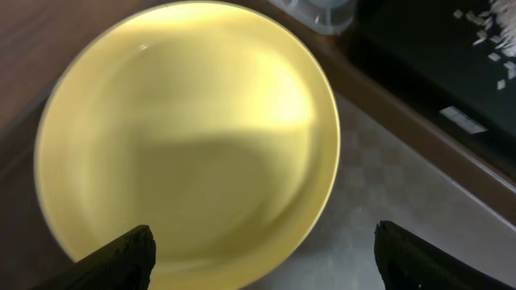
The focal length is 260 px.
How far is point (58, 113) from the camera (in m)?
0.167
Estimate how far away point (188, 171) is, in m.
0.174
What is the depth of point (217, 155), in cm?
17.5
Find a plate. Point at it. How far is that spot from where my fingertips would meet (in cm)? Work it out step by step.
Where the fingertips would meet: pixel (257, 237), depth ~ 9.5 cm
Plate: pixel (186, 137), depth ~ 17.9 cm
Forward = object depth - fingertip depth = 17.9 - 9.5 = 8.4 cm
Right of the fingertips ~ -4.9 cm
Down from the fingertips ~ -3.9 cm
Straight-line distance = sqrt(forward**2 + right**2 + down**2) = sqrt(8.4**2 + (-4.9)**2 + (-3.9)**2) = 10.5 cm
